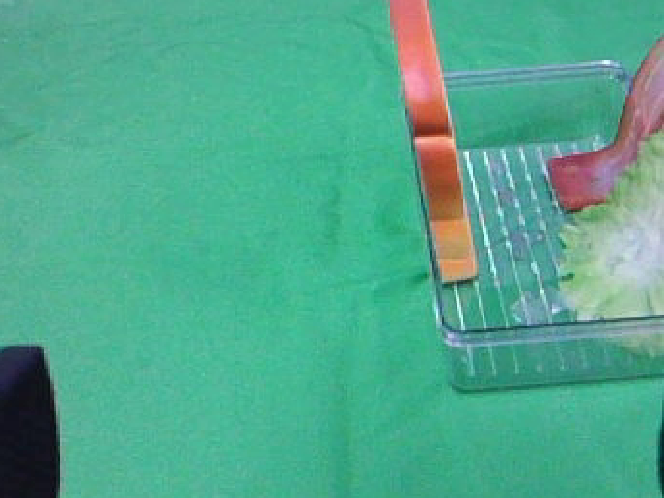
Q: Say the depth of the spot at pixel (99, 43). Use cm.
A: Around 68 cm
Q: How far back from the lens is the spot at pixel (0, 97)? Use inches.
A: Around 25 in
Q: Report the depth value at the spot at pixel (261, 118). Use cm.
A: Around 61 cm
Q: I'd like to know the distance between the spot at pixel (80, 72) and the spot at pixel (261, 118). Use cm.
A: Around 14 cm
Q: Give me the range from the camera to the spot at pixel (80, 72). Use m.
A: Around 0.66 m
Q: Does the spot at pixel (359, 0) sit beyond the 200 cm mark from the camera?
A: No
